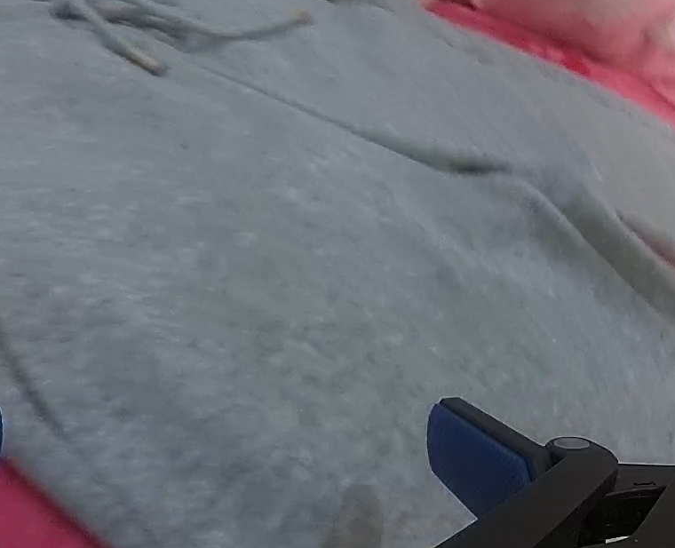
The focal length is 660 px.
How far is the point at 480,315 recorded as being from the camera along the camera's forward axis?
240 mm

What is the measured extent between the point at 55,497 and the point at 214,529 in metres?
0.040

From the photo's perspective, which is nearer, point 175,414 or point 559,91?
point 175,414

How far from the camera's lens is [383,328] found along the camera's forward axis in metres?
0.217

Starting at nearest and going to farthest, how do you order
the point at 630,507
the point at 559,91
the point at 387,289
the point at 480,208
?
the point at 630,507 < the point at 387,289 < the point at 480,208 < the point at 559,91

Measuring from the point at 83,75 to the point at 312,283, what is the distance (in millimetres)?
131

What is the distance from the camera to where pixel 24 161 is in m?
0.206

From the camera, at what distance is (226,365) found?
18.5 cm

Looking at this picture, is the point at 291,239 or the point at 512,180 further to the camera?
the point at 512,180

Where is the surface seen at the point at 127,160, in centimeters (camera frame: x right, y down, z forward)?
(-7.5, -4.1, 23.0)

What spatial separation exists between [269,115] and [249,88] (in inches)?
1.03

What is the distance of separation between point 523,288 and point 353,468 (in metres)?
0.116

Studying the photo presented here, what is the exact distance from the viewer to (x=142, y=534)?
0.144 meters

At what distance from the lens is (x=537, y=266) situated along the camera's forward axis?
27.1 cm

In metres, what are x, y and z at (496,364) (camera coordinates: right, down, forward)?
(0.056, 0.031, 0.227)

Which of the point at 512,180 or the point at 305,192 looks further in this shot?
the point at 512,180

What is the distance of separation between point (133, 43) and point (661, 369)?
0.284 meters

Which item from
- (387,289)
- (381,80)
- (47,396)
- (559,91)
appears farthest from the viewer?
(559,91)

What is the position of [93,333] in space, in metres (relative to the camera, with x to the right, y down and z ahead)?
(-0.066, 0.017, 0.174)

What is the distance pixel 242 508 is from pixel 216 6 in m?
0.288

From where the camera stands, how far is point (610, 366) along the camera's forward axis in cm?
25.2

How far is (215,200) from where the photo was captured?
23.1cm

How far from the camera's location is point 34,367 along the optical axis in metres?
0.159
